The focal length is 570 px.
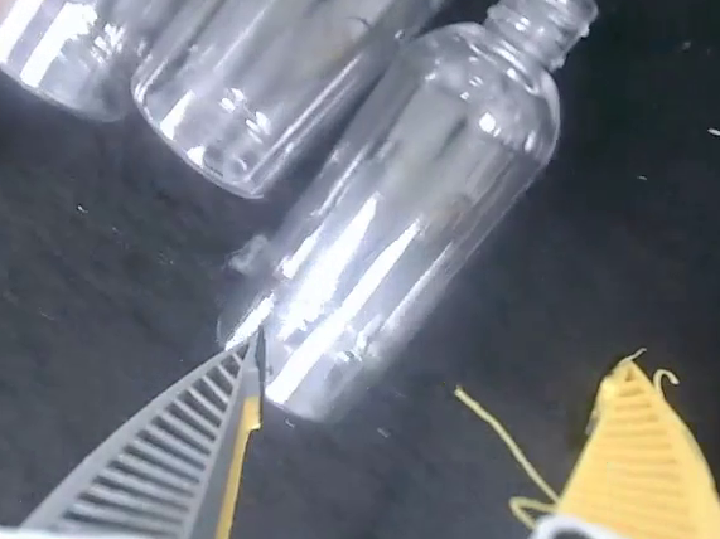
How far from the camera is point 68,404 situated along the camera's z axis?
7.94 inches

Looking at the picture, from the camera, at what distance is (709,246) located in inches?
5.97

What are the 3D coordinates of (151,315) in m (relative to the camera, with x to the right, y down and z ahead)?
(-0.069, 0.015, 0.187)

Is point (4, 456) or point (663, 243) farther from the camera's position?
point (4, 456)

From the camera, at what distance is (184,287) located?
182mm

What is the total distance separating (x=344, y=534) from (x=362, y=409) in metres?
0.047

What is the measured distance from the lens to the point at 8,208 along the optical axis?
187mm

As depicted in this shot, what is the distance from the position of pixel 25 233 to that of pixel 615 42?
185 millimetres

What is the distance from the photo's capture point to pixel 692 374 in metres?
0.160

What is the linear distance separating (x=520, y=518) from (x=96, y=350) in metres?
0.149

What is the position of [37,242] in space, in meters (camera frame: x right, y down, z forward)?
(-0.108, -0.009, 0.188)

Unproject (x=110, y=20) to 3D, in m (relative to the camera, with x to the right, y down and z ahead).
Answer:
(-0.058, -0.058, 0.131)

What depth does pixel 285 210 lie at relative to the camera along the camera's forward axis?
167 millimetres

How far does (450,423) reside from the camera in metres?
0.177

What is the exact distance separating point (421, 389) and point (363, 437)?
0.026m

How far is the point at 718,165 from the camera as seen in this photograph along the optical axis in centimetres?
14.7

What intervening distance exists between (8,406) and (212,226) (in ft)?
0.366

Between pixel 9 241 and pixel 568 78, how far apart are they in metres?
0.181

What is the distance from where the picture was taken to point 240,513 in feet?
0.656
